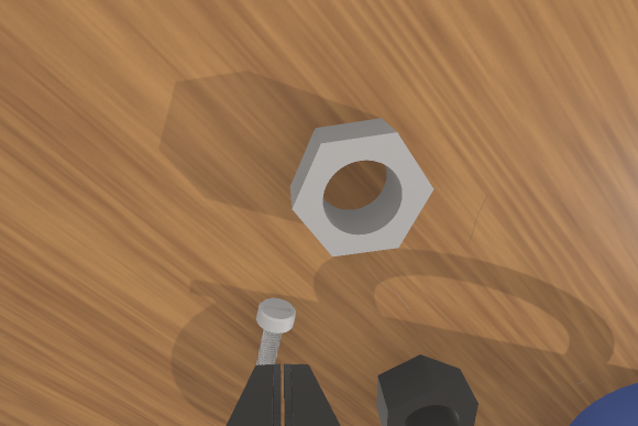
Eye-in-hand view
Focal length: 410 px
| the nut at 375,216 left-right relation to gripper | right |
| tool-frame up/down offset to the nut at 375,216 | 0.020 m up |
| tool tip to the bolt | 0.054 m |
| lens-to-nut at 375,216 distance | 0.143 m |
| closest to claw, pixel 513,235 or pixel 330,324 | pixel 330,324 |
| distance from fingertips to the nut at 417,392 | 0.093 m |
